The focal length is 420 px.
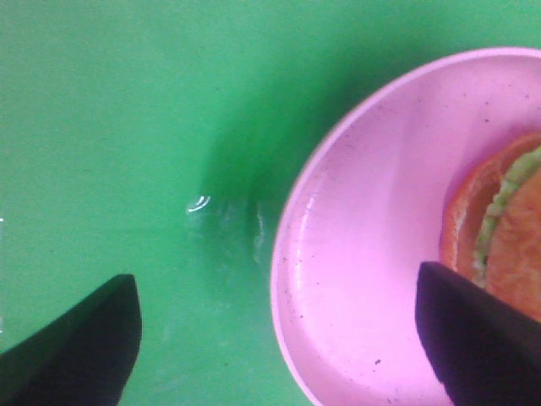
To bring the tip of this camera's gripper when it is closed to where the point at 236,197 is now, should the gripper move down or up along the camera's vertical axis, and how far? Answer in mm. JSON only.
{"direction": "up", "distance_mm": 26}

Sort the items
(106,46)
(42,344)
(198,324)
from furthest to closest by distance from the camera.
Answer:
(198,324) → (106,46) → (42,344)

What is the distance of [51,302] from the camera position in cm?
21.8

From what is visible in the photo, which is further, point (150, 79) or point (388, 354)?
point (388, 354)

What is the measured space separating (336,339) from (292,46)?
15.5 centimetres

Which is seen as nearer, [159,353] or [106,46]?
[106,46]

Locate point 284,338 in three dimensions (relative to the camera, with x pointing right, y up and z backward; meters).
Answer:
(0.007, -0.076, -0.214)

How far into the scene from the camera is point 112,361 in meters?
0.102

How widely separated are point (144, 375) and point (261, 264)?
0.291ft

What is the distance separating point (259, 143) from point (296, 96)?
0.030 metres

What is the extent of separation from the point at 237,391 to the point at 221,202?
11.0 centimetres

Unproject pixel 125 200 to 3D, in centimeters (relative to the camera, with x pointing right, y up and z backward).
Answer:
(-7.3, -0.6, -21.2)

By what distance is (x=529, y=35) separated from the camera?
0.223 meters

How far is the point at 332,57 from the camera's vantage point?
0.694 ft

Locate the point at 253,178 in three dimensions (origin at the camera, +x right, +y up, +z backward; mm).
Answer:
(-9, 5, -218)

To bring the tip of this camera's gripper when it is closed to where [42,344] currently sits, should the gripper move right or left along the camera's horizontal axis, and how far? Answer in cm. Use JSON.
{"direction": "left", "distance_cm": 4.3}

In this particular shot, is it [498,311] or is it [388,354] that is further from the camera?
[388,354]

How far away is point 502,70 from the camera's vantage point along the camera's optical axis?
20.8 cm

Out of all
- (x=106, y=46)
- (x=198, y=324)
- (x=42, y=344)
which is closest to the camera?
(x=42, y=344)

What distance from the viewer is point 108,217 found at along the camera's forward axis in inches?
8.39

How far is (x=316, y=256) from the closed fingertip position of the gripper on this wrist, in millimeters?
102

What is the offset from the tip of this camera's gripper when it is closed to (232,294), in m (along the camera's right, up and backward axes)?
(-0.021, -0.027, -0.108)

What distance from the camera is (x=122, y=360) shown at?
0.107 meters

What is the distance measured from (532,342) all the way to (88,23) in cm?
20.5

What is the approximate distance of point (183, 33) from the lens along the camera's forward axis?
0.660 ft

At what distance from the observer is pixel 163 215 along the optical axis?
0.216 m

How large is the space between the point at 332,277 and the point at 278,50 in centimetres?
11.9
